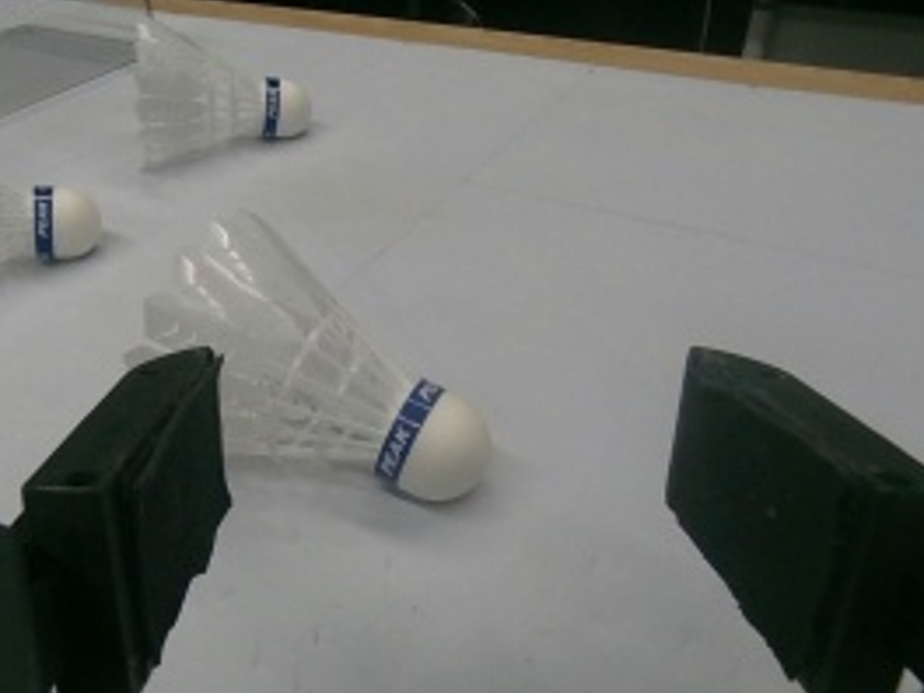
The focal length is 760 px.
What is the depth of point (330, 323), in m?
0.172
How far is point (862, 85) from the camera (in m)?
0.380
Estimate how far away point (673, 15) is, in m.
1.503
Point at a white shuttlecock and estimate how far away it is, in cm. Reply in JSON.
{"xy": [320, 400], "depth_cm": 16.9}
